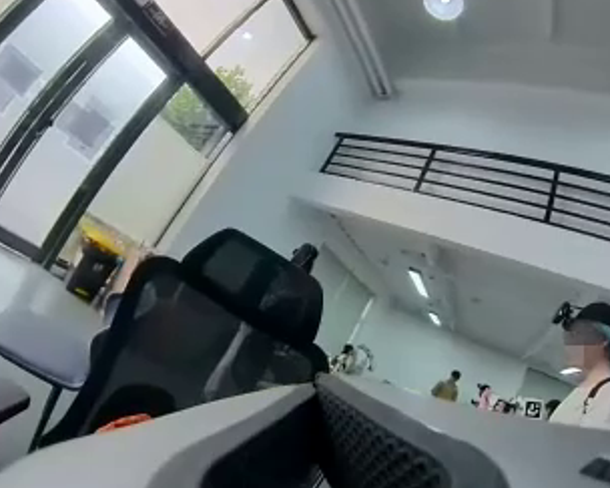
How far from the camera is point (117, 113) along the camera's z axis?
265.6 centimetres

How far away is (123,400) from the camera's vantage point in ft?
1.90

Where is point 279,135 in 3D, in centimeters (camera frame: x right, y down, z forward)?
(-34.5, -144.6, 389.1)

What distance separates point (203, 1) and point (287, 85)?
58.38 inches

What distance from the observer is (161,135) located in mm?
3097

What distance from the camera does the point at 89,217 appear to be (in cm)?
278.4

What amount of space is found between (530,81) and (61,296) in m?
6.11

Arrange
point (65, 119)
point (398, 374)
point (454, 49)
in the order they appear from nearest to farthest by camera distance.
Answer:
point (65, 119) → point (454, 49) → point (398, 374)

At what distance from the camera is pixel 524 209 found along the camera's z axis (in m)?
2.83

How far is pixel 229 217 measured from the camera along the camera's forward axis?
369.6 centimetres

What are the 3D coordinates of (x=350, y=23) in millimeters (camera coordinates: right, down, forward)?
(618, -3185, 3713)

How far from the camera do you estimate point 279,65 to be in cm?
388.8

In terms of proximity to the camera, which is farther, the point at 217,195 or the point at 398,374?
the point at 398,374

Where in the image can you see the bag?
(129,418)

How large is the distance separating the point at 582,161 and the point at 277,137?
3810 millimetres

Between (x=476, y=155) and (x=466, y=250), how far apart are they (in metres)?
1.32

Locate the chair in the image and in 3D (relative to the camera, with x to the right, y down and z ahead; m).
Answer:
[213, 296], at (-0.222, 0.128, 0.723)

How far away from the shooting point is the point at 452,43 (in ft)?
13.73
